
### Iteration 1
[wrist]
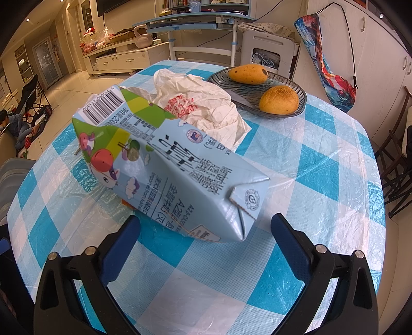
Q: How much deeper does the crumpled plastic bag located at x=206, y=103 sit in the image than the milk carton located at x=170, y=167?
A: 0.045 m
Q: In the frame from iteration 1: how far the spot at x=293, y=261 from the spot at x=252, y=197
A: 0.047 m

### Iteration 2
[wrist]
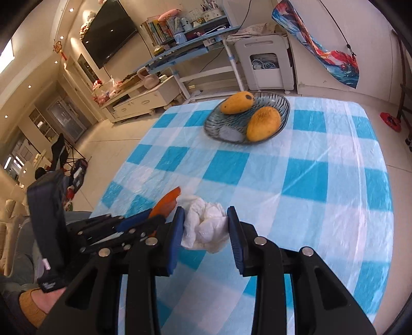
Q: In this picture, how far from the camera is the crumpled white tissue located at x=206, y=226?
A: 0.095 m
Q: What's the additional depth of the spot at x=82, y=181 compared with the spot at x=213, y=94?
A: 0.208 m
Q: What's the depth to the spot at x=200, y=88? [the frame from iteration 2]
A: 1.491 m
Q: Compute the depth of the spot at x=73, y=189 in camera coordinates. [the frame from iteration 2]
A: 1.480 m
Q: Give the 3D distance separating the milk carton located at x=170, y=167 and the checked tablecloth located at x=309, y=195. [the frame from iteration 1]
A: 0.121 m
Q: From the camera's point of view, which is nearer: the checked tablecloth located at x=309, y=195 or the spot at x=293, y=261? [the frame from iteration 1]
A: the spot at x=293, y=261
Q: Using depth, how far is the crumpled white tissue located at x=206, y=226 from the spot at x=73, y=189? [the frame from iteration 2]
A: 2.186 m
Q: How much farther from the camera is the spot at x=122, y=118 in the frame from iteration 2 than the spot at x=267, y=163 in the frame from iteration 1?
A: 1.897 m
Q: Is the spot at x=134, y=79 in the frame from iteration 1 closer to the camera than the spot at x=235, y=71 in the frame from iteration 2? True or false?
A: true
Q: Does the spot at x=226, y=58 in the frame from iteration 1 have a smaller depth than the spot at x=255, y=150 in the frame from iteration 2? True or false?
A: false
